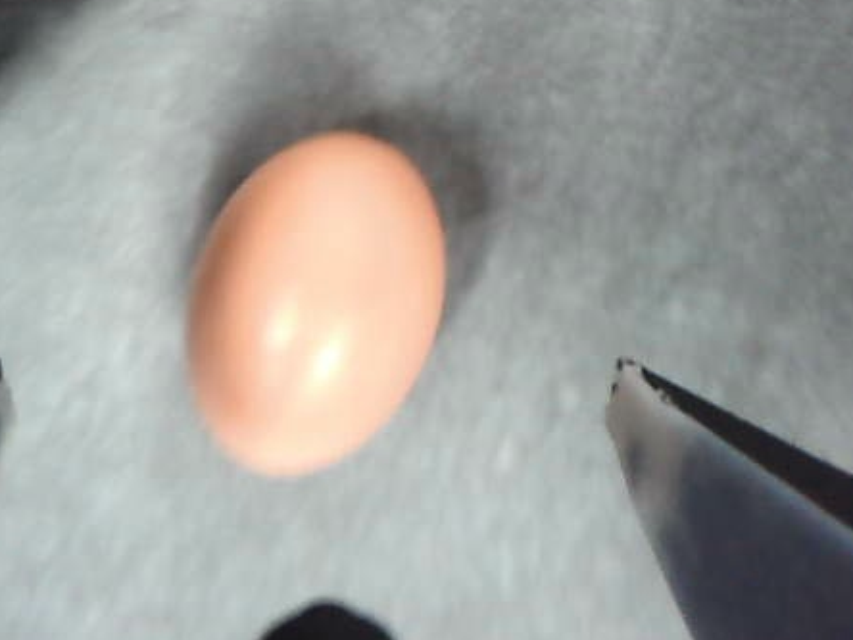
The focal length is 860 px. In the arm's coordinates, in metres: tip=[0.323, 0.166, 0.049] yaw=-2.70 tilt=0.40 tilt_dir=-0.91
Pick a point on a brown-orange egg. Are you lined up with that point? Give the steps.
Brown-orange egg: at (317, 300)
Spot straight below the gripper: (315, 375)
Offset right in the image ~ 0.000 m
Offset up in the image ~ 0.012 m
Image right, in the arm's axes = (cos(yaw), sin(yaw)) = (cos(-2.70), sin(-2.70)) = (-0.904, -0.427)
Image up, in the arm's axes = (-sin(yaw), cos(yaw)) = (0.427, -0.904)
Move = offset right * image right + offset up * image up = 0.000 * (-0.904, -0.427) + 0.012 * (0.427, -0.904) = (0.005, -0.011) m
Target = tip + move = (0.323, 0.166) + (0.005, -0.011) = (0.328, 0.155) m
Distance to move = sqrt(0.005**2 + (-0.011)**2) = 0.012 m
Lined up (within 0.02 m)? 0.012 < 0.02, so yes
